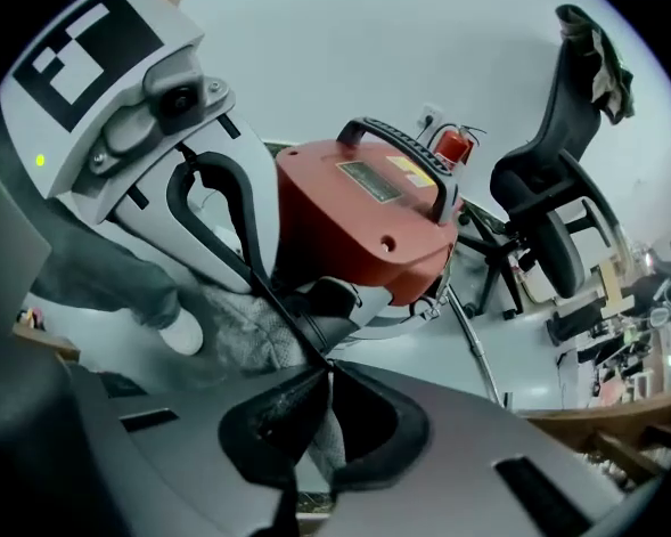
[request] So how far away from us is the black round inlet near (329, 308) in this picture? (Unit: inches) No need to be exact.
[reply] 5 in
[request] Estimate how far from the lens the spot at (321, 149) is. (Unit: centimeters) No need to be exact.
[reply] 16 cm
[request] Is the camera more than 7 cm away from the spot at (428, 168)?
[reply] Yes
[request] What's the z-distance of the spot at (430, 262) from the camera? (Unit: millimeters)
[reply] 143 mm
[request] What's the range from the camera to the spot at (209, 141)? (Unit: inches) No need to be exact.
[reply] 3 in
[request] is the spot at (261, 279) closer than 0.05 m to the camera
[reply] No
